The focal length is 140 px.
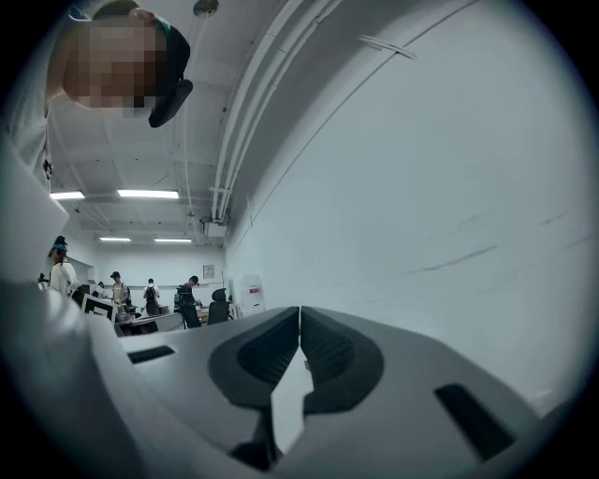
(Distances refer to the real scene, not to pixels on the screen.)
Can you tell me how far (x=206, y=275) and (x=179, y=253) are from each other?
47.15 inches

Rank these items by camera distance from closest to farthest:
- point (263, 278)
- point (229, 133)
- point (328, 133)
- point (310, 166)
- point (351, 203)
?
1. point (351, 203)
2. point (328, 133)
3. point (310, 166)
4. point (229, 133)
5. point (263, 278)

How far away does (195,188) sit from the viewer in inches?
101.07

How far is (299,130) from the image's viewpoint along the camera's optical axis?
1139 millimetres

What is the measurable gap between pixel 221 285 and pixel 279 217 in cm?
444.4

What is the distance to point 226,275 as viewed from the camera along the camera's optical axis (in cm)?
459.5

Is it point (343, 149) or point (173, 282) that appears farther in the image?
point (173, 282)

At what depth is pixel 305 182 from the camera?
102.6cm

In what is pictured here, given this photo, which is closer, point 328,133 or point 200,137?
point 328,133

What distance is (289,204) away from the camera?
1205mm

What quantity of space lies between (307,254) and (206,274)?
15.589 feet

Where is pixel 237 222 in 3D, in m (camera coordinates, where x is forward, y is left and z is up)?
(2.851, 1.365, 0.341)

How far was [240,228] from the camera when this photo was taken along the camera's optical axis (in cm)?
263.2

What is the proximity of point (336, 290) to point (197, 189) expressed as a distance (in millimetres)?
3365

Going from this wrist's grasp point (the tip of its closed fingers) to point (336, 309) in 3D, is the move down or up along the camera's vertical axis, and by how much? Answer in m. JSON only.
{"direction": "down", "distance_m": 0.366}

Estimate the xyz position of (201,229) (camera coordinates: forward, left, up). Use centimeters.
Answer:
(331.7, 265.3, 22.8)

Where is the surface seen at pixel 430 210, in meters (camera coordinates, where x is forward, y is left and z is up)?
(0.415, -0.482, 0.105)

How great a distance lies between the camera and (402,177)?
0.494 meters

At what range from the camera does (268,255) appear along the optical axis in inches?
61.57

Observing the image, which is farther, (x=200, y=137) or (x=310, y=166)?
(x=200, y=137)

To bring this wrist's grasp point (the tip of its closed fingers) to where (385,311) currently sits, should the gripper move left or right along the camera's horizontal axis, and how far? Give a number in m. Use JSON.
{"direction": "right", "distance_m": 0.383}

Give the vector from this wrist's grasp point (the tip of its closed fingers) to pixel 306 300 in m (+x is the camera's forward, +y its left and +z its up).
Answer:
(0.897, -0.044, -0.413)

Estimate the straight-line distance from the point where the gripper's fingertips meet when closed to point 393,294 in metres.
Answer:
0.610

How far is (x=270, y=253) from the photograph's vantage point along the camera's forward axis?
150.0 cm

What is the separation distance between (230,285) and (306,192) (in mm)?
3901

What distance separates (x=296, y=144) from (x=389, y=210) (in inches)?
39.42

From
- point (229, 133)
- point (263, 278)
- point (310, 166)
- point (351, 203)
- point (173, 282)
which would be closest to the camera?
point (351, 203)
